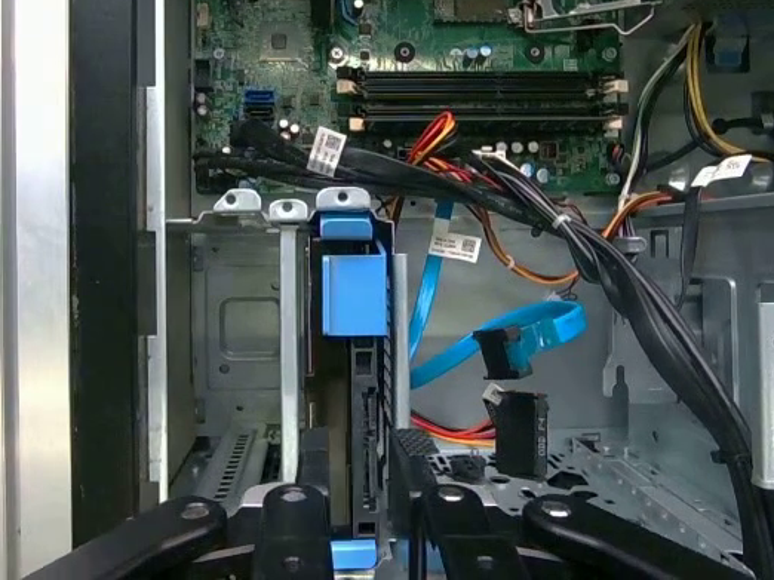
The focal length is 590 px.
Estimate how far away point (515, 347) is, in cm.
15.7
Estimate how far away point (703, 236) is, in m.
0.265
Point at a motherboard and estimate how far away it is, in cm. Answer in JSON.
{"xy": [368, 2], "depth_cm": 33.5}
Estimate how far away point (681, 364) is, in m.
0.224
